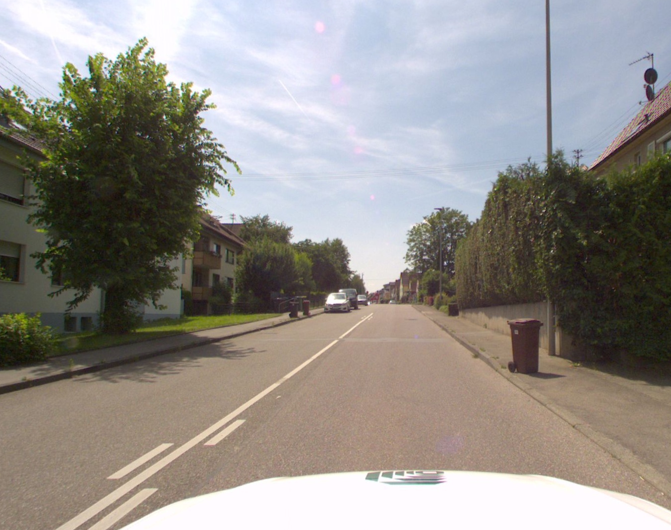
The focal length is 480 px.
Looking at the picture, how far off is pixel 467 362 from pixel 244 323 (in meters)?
15.1

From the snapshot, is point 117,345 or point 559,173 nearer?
point 559,173

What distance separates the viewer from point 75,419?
6.26 metres

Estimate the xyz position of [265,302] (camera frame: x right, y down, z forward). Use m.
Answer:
(-5.35, 3.04, 39.52)

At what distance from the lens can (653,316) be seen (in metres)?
8.76

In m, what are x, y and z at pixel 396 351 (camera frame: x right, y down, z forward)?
(1.63, 2.20, 12.12)

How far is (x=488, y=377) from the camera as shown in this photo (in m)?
8.19

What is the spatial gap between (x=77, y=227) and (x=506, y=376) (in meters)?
12.6

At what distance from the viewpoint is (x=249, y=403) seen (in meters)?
6.73

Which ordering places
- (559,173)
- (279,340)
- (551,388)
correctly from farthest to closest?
1. (279,340)
2. (559,173)
3. (551,388)

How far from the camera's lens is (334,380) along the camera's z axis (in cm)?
828

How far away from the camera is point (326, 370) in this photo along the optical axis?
931cm

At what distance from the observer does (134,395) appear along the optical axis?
7.51 meters

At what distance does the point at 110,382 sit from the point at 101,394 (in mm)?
1135

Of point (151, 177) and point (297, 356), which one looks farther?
point (151, 177)

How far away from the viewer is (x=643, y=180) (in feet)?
28.3

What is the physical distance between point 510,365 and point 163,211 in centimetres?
1202

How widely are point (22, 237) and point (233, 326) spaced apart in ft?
25.8

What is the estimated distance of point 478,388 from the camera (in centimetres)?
719

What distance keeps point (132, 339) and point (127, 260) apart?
8.71 feet

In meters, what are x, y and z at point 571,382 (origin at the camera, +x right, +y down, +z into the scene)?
(3.73, 1.83, 7.06)

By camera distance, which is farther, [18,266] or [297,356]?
[18,266]

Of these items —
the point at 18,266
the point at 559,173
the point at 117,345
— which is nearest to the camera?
the point at 559,173
